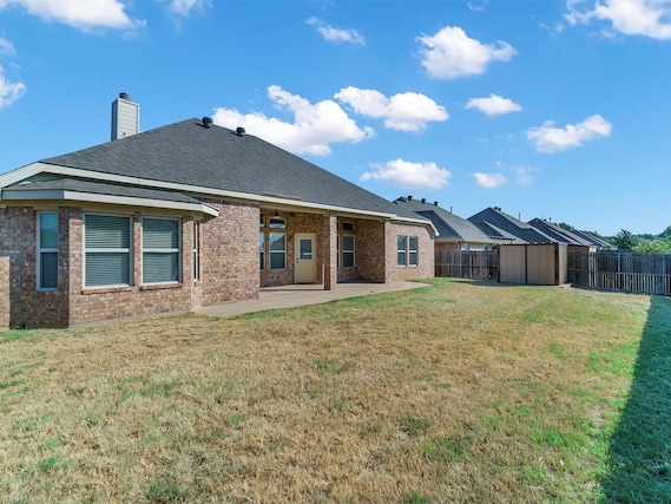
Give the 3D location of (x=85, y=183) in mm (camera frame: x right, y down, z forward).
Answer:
(-5722, -1569, 8653)

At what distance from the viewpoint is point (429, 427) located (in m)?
3.61

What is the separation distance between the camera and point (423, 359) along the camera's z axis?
583cm

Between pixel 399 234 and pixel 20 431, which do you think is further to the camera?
pixel 399 234

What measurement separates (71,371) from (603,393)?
702 cm

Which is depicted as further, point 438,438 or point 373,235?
point 373,235

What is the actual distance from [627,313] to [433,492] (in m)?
10.7

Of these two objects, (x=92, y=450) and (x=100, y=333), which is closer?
(x=92, y=450)

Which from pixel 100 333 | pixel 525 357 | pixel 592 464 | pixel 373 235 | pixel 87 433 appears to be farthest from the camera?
pixel 373 235

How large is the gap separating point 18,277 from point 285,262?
10.2 metres

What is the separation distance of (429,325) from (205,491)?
21.2ft

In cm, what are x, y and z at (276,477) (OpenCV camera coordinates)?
(-45, 172, 286)

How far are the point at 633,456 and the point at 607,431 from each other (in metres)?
0.40

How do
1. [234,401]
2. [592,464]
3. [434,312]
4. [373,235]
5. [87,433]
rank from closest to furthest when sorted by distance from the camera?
[592,464] < [87,433] < [234,401] < [434,312] < [373,235]

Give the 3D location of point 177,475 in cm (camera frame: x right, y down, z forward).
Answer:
(-122, 172, 291)

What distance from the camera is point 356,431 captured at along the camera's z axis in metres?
3.57

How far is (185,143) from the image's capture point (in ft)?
44.1

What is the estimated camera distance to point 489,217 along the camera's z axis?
136ft

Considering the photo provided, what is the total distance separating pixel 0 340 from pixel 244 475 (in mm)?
7066

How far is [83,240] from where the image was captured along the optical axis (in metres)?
8.29

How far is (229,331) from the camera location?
7.90 metres

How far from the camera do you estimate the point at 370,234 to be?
63.4 feet

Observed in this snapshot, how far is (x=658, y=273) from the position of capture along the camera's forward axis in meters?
15.9
